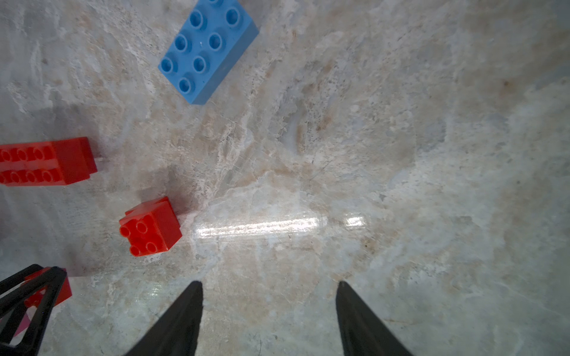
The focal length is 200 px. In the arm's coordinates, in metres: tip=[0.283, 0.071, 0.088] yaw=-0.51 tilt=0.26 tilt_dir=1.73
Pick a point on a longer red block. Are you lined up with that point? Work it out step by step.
Longer red block: pixel (52, 162)
Where the gripper would land: (289, 217)
Offset right in the image ≈ -0.178 m
Offset up in the image ≈ 0.044 m
Image right, in the arm's axes = (cos(yaw), sin(yaw)) = (cos(-0.51), sin(-0.51)) = (0.873, -0.488)
Image up, in the arm's axes = (-sin(yaw), cos(yaw)) = (0.488, 0.873)
Move = offset right · image right + offset up · image up = -0.178 · (0.873, -0.488) + 0.044 · (0.488, 0.873) = (-0.134, 0.125) m
New position = tip + move = (0.283, 0.071) + (-0.134, 0.125) = (0.149, 0.196) m
Length of the move = √((-0.134)² + 0.125²) = 0.183 m
Lined up (within 0.02 m)? 0.183 ≥ 0.02, so no
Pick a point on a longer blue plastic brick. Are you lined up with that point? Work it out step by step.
Longer blue plastic brick: pixel (218, 31)
Where the gripper would land: (289, 217)
Offset right in the image ≈ -0.045 m
Offset up in the image ≈ 0.123 m
Image right, in the arm's axes = (cos(yaw), sin(yaw)) = (cos(-0.51), sin(-0.51)) = (0.873, -0.488)
Image up, in the arm's axes = (-sin(yaw), cos(yaw)) = (0.488, 0.873)
Move = offset right · image right + offset up · image up = -0.045 · (0.873, -0.488) + 0.123 · (0.488, 0.873) = (0.021, 0.129) m
New position = tip + move = (0.283, 0.071) + (0.021, 0.129) = (0.304, 0.200) m
Length of the move = √(0.021² + 0.129²) = 0.131 m
Lined up (within 0.02 m)? 0.131 ≥ 0.02, so no
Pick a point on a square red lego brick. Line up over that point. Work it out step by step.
Square red lego brick: pixel (149, 224)
Where the gripper would land: (289, 217)
Offset right in the image ≈ -0.100 m
Offset up in the image ≈ 0.004 m
Image right, in the arm's axes = (cos(yaw), sin(yaw)) = (cos(-0.51), sin(-0.51)) = (0.873, -0.488)
Image up, in the arm's axes = (-sin(yaw), cos(yaw)) = (0.488, 0.873)
Move = offset right · image right + offset up · image up = -0.100 · (0.873, -0.488) + 0.004 · (0.488, 0.873) = (-0.085, 0.052) m
New position = tip + move = (0.283, 0.071) + (-0.085, 0.052) = (0.198, 0.123) m
Length of the move = √((-0.085)² + 0.052²) = 0.100 m
Lined up to begin with (within 0.02 m)? 0.100 ≥ 0.02, so no
